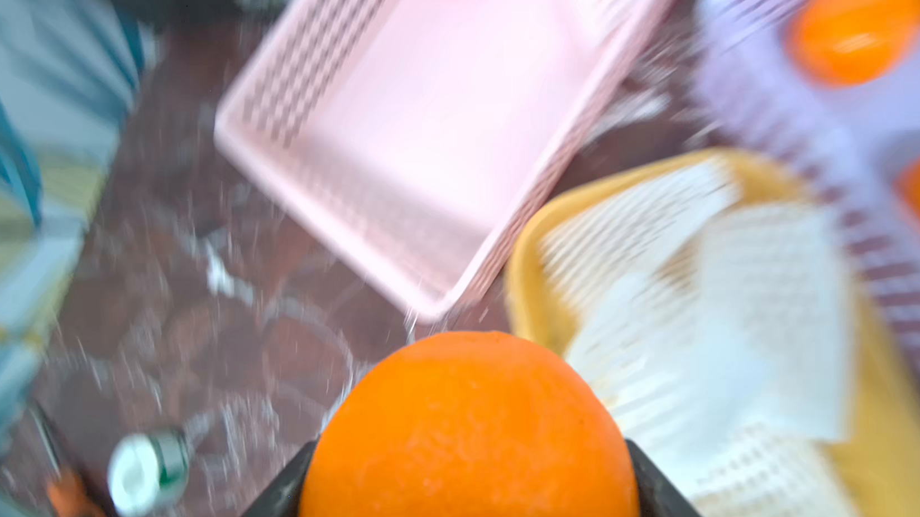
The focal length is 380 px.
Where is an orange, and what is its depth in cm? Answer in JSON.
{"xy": [470, 481], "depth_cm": 6.2}
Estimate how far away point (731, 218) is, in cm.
19.1
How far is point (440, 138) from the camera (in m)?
0.34
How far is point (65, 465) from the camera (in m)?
0.38
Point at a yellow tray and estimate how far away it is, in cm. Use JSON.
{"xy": [894, 469], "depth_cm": 17.6}
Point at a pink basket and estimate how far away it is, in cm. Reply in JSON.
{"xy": [414, 104], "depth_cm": 35.5}
